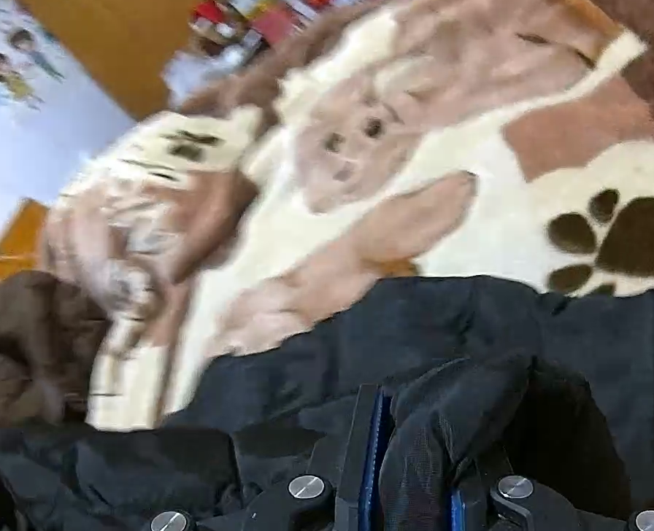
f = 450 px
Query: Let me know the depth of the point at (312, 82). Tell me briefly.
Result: I'd say 957 mm.
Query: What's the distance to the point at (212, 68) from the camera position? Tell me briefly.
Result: Close to 1895 mm.
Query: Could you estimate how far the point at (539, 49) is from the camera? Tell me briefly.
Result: About 489 mm.
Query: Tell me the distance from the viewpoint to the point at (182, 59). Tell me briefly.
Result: The depth is 1949 mm.
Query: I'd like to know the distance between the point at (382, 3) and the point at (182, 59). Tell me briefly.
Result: Close to 1369 mm.
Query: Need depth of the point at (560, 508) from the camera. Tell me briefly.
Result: It's roughly 62 mm from the lens.
